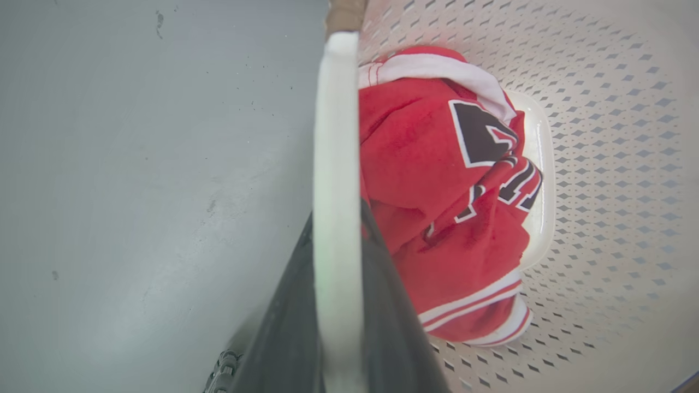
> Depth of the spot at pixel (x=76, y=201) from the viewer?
Approximately 37.5 centimetres
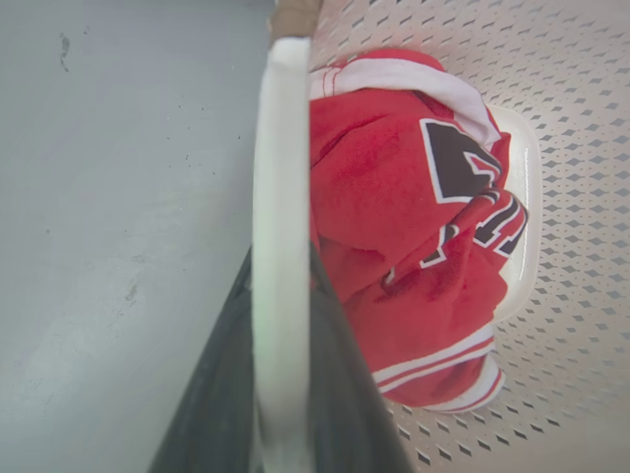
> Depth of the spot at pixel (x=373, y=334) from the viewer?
Approximately 17.3 centimetres
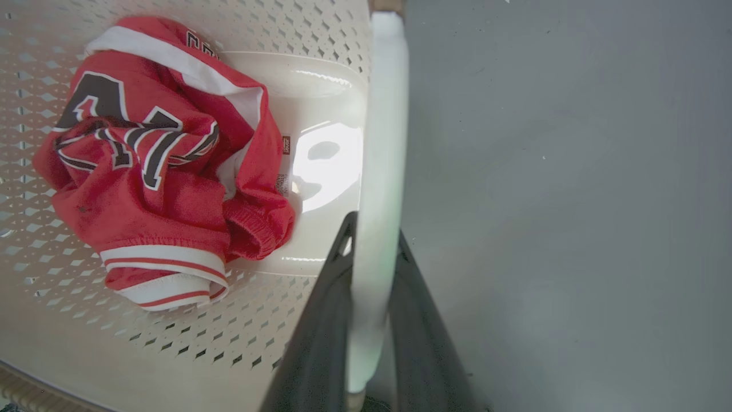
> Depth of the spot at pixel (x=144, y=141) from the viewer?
Approximately 18.0 centimetres
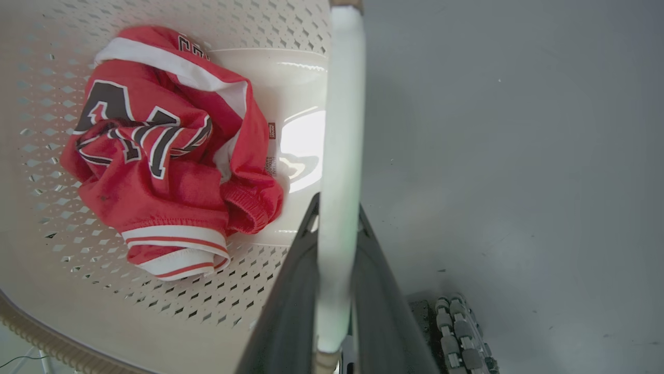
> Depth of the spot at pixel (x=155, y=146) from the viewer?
Approximately 18.8 centimetres
